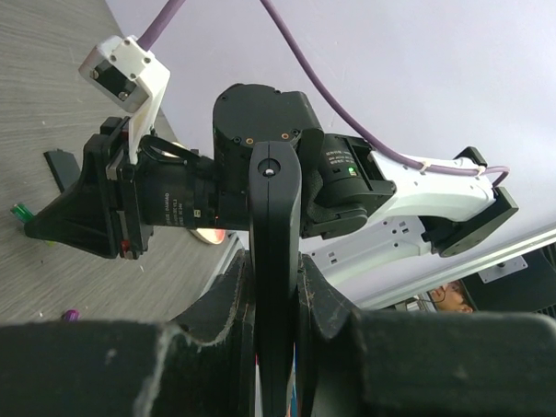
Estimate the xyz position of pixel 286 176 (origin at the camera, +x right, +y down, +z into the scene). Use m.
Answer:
(0.002, -0.008, 0.091)

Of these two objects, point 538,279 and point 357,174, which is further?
point 538,279

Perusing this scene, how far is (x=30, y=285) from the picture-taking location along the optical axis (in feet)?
0.949

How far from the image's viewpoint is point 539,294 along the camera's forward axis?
894 mm

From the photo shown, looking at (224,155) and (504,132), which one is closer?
(224,155)

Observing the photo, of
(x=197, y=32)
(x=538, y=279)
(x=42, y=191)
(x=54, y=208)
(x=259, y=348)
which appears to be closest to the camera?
(x=259, y=348)

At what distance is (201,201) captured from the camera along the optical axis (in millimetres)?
271

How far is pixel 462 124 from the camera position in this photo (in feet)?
2.525

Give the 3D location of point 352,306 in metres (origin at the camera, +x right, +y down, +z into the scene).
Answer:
(0.018, 0.024, 0.088)

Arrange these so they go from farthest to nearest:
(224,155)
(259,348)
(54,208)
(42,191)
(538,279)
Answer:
(538,279) > (42,191) > (54,208) > (224,155) > (259,348)

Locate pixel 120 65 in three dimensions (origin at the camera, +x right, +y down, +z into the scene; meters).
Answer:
(-0.094, -0.085, 0.217)

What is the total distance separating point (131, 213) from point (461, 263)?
2.641 feet

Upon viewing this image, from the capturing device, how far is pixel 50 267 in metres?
0.314

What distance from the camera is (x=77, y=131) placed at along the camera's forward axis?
0.438 metres

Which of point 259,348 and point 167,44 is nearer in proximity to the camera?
point 259,348

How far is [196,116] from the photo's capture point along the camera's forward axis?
777 mm

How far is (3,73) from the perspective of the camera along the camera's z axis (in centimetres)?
36.2

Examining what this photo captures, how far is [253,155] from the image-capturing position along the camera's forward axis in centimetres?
9.5

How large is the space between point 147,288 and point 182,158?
225 mm

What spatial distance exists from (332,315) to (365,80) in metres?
0.754

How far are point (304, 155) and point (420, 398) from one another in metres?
0.218

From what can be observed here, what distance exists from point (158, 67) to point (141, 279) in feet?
0.910

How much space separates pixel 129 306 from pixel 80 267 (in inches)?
2.83
